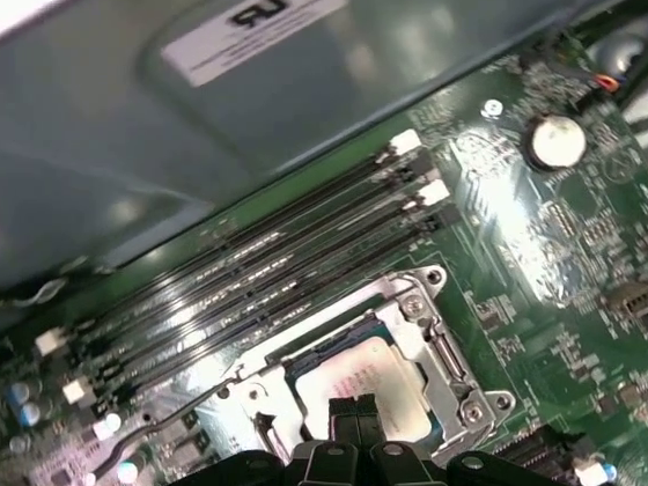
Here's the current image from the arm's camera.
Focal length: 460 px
Q: In this image, which is closer: the socket seen at (433, 285) or the grey case wall seen at (192, 129)?
A: grey case wall
Q: Find out if the thin metal lever rod seen at (157, 424) is farther than 32 centimeters from the camera
A: No.
Q: How far is the thin metal lever rod seen at (157, 424) located from the socket seen at (433, 285)? (Unit: cm) Digits only.
A: 12.1
Q: How far is point (415, 131) from me, looking through this camera? (Unit: cm) Digits only.
A: 17.9
Q: Can you tell how far point (258, 417) is from the camera? (Unit: cm) Digits only.
A: 17.7
